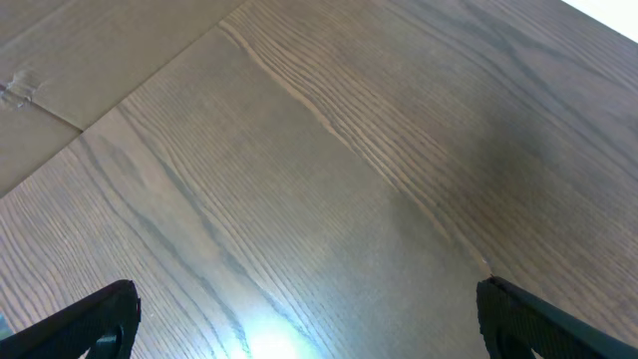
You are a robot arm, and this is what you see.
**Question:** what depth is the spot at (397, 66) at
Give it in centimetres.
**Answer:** approximately 43.7 cm

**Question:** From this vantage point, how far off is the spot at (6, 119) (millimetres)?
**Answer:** approximately 394 mm

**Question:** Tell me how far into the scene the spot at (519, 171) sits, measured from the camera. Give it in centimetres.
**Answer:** approximately 37.6 cm

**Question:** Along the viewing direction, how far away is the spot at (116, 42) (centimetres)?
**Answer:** approximately 41.8 cm

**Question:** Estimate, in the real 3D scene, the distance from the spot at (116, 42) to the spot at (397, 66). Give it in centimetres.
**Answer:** approximately 37.2 cm

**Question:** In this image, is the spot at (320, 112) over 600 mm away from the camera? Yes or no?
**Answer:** no

